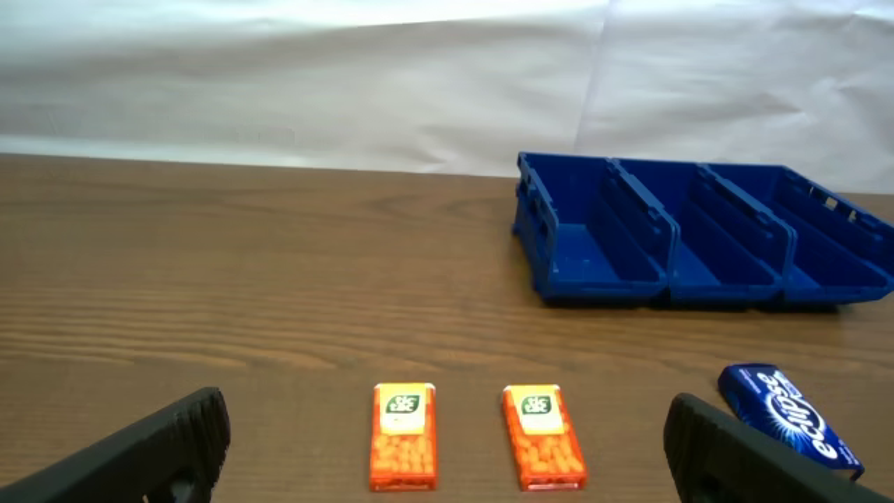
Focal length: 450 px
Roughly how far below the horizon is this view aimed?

around 33 degrees

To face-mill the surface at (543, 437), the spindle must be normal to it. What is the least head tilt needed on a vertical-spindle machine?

around 3 degrees

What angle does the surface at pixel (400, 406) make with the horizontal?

around 2 degrees

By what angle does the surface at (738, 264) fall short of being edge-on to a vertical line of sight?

around 1 degree

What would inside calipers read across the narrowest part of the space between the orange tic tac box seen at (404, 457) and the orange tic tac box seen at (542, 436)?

around 44 mm

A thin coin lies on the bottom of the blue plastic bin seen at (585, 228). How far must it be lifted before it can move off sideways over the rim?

around 79 mm

